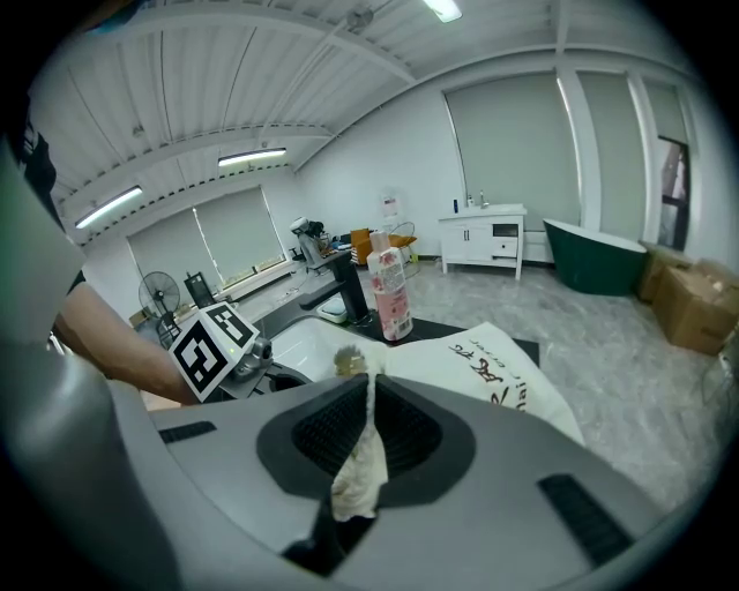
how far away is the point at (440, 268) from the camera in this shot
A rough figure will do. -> 244cm.
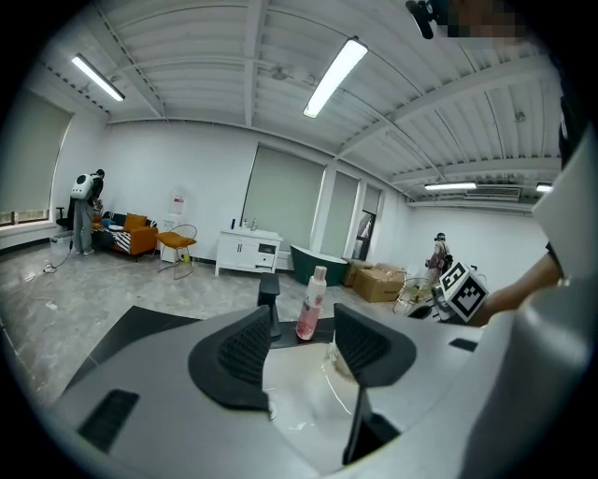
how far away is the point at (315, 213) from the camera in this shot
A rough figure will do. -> 309cm.
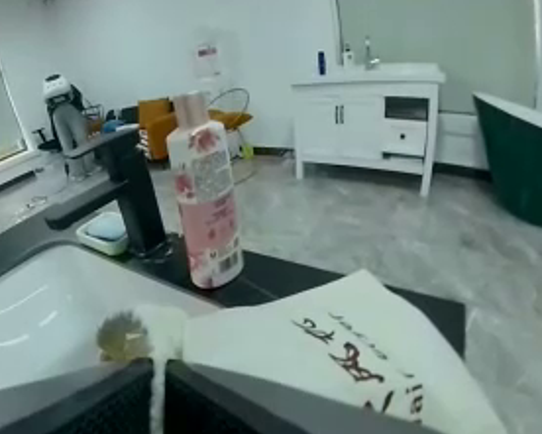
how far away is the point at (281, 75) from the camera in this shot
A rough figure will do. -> 259cm.
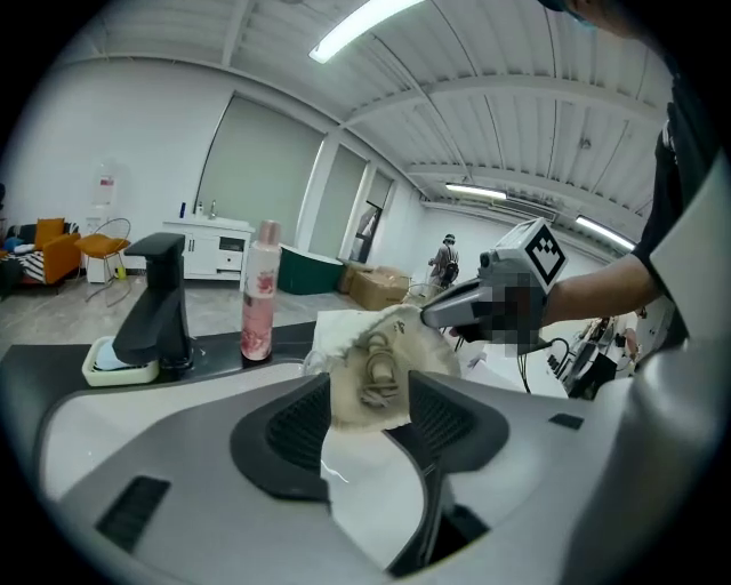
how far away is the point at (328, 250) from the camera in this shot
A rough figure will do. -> 316cm.
